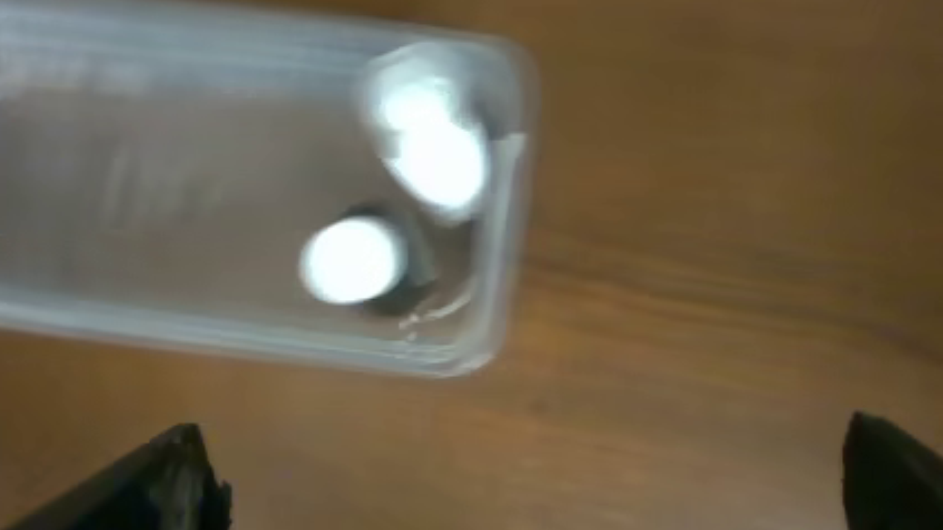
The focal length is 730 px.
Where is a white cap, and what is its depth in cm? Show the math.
Location: (355, 250)
Endpoints: (302, 260), (404, 260)
Span in pixels = 404 - 302 = 102 px
True span ≈ 3.8 cm
Depth = focal length · true span / span in pixels = 730 · 3.8 / 102 = 27.2 cm
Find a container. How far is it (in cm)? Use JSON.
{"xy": [83, 154], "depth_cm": 38.8}
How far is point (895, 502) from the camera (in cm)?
7.2
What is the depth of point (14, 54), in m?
0.396
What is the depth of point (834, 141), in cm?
37.9
